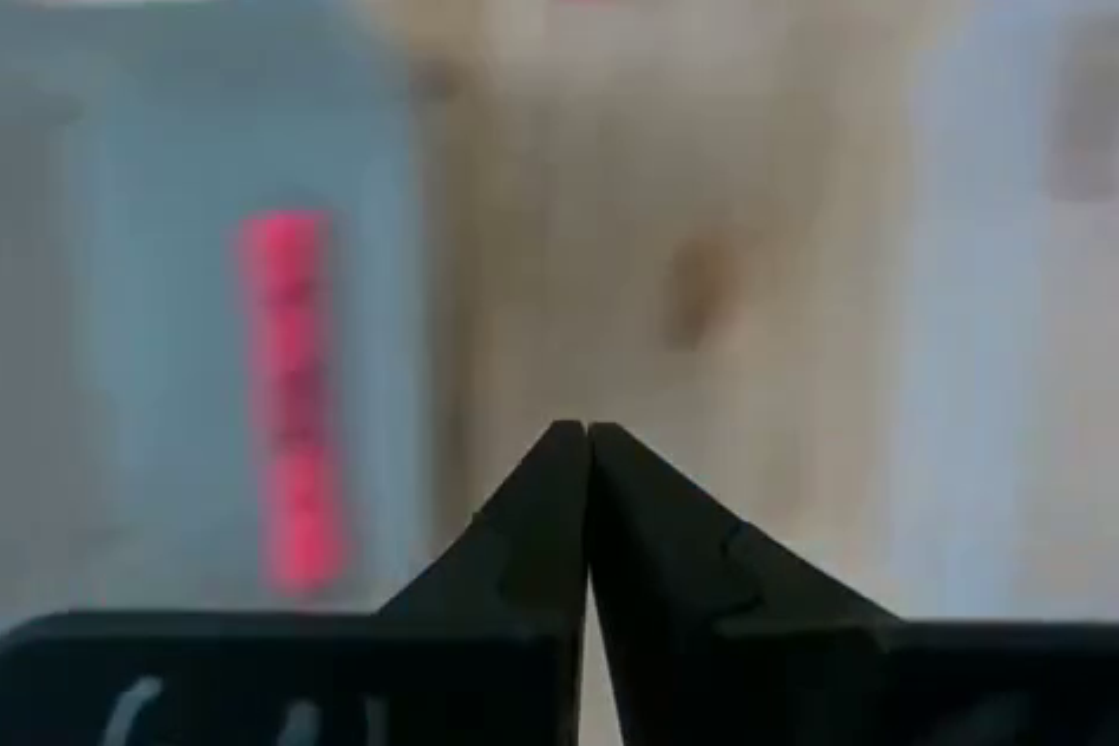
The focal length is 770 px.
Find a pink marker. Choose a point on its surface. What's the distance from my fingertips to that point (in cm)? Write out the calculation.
Where the fingertips would meet: at (598, 465), depth ~ 11.0 cm
Pink marker: at (291, 393), depth ~ 24.6 cm
Ahead = object depth - fingertip depth = 24.6 - 11.0 = 13.6 cm
Right of the fingertips ~ -8.6 cm
Down from the fingertips ~ 0.1 cm
Total distance = sqrt(ahead**2 + right**2 + down**2) = sqrt(13.6**2 + (-8.6)**2 + 0.1**2) = 16.1 cm
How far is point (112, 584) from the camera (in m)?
0.28
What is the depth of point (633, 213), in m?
0.24
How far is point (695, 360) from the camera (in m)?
0.24
